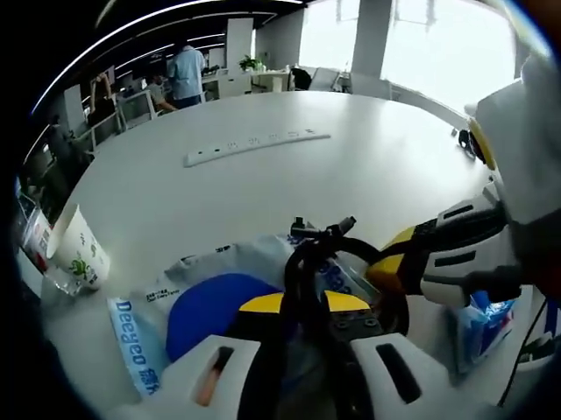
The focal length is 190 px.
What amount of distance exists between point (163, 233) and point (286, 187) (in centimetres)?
16.2

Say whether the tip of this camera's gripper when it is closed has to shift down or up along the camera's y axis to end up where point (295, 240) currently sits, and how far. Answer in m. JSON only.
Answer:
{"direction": "up", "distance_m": 0.028}

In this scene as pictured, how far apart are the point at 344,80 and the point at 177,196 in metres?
2.911

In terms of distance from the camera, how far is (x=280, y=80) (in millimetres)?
2921

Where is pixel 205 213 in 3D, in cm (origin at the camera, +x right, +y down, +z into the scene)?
(-10.6, -0.3, 19.6)

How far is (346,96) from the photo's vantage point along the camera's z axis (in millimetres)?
809

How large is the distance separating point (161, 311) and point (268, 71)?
11.968ft

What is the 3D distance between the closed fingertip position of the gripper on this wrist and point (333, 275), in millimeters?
35

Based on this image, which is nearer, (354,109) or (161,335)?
(161,335)

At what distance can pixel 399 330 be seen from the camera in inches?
4.24

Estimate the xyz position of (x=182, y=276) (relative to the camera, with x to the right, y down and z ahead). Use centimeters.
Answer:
(-9.7, 5.2, 12.9)

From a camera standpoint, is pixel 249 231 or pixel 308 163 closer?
pixel 249 231

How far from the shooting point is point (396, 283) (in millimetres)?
110

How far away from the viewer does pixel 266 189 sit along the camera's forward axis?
0.754ft

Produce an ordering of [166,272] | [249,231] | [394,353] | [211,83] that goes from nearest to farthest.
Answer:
[394,353] → [166,272] → [249,231] → [211,83]

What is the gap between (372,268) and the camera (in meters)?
0.140

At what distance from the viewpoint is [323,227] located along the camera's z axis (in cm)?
19.4

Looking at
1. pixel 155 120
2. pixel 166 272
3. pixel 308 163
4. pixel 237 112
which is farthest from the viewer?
pixel 155 120

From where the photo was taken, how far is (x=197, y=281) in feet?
0.424

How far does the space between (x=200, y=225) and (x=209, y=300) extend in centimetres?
9.3

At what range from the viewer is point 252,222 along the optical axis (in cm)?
19.1

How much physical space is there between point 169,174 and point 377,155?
0.378 metres

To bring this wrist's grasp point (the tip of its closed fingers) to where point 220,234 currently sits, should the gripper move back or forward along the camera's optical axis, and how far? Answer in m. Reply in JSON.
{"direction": "forward", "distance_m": 0.053}

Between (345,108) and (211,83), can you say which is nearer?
(345,108)

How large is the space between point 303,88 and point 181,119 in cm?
195.4

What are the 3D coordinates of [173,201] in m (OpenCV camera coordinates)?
(-0.165, -0.018, 0.205)

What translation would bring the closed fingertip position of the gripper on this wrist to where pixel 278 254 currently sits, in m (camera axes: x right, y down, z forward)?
(-0.014, -0.018, 0.030)
